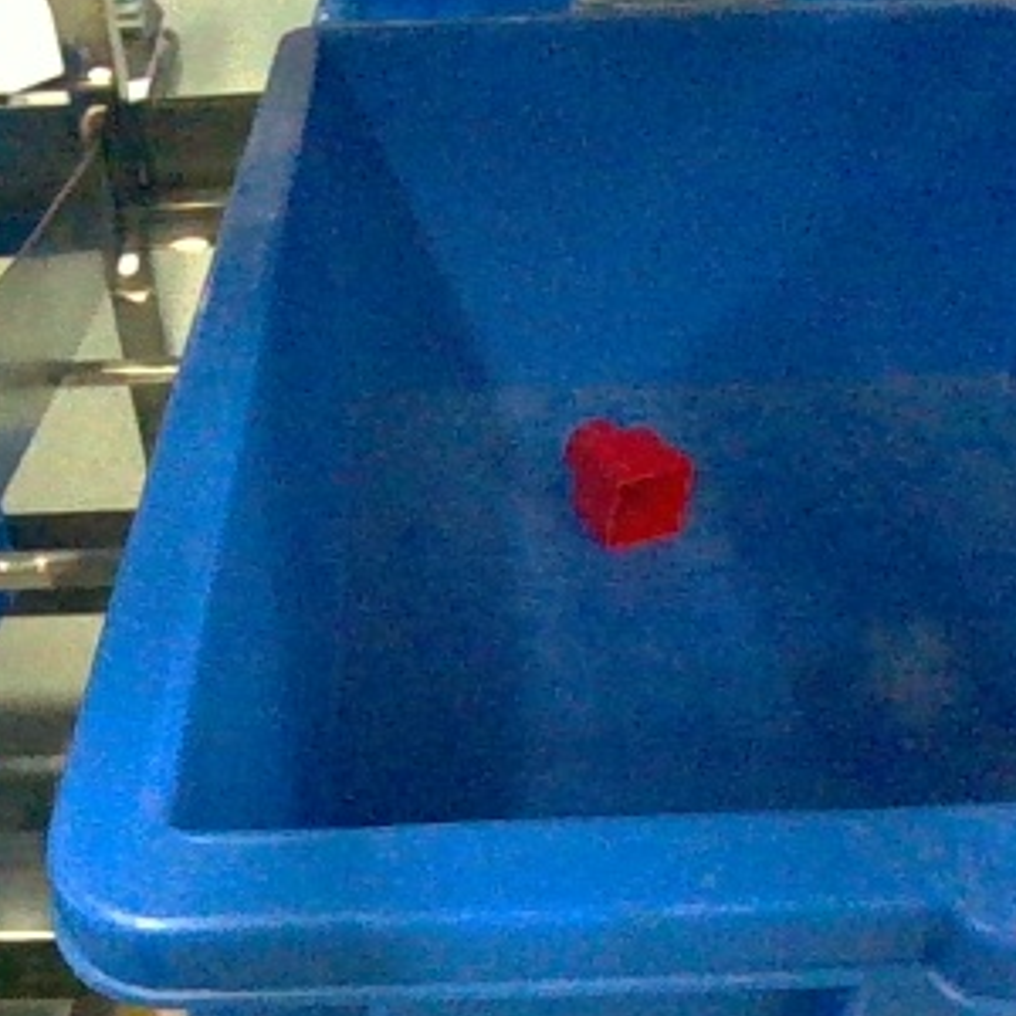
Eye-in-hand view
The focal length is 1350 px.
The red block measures 0.05 metres across.
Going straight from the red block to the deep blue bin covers 0.37 metres.
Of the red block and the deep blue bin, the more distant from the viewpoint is the red block.
